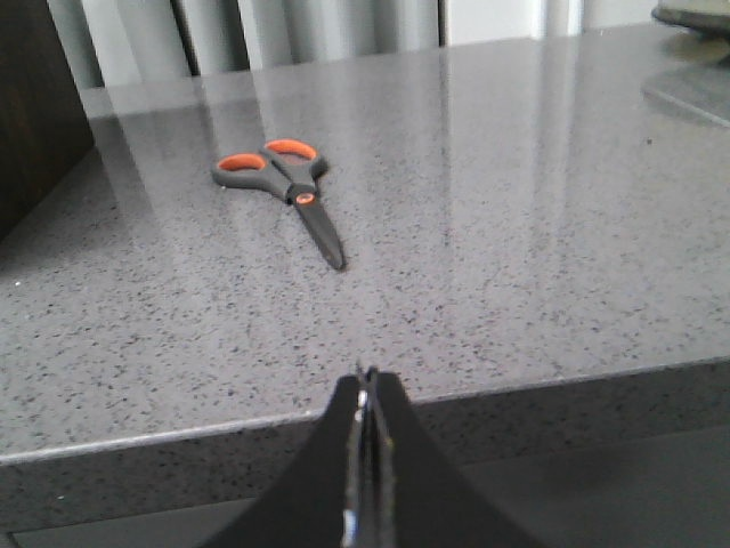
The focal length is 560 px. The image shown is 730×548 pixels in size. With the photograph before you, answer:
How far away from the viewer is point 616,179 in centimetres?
35.8

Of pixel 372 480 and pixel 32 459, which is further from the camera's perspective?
pixel 32 459

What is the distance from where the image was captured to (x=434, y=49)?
75.1 centimetres

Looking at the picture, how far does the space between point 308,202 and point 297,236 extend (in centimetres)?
3.1

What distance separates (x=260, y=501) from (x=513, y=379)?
16.1 centimetres

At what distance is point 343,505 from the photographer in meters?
0.070

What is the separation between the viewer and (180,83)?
2.336 feet

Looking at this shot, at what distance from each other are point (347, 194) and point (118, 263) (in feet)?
0.484

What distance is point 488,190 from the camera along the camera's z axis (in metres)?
0.363

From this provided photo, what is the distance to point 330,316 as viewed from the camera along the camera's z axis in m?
0.261

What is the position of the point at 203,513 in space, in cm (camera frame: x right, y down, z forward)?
(-6.7, 10.1, 22.8)

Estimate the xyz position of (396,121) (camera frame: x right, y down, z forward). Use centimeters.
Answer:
(2.4, -12.7, 50.4)

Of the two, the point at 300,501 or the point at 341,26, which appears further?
the point at 341,26

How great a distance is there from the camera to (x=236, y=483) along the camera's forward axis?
8.72 inches

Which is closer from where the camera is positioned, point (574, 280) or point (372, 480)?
point (372, 480)

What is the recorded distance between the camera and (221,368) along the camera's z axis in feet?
0.777

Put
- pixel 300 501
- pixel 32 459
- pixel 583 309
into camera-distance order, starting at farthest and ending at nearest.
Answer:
pixel 583 309, pixel 32 459, pixel 300 501

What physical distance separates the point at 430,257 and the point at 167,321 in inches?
5.37

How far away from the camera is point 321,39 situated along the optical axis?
749 millimetres

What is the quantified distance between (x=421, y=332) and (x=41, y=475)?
0.514 ft

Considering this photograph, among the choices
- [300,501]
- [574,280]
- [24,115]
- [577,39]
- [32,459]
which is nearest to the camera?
[300,501]

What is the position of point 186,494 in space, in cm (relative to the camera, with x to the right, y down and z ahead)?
(-7.2, 9.2, 22.2)

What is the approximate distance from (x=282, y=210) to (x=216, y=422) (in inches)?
7.11
